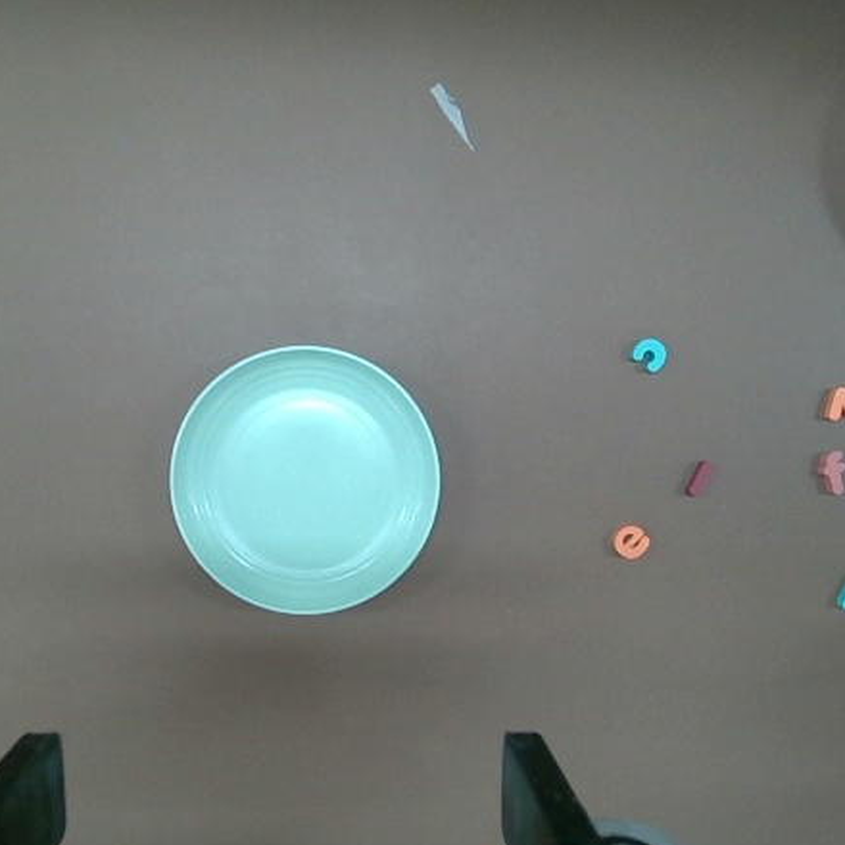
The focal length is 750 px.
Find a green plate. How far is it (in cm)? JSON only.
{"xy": [302, 477], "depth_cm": 56.0}
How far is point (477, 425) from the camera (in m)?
0.566
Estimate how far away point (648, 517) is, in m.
0.574
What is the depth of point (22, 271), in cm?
55.1
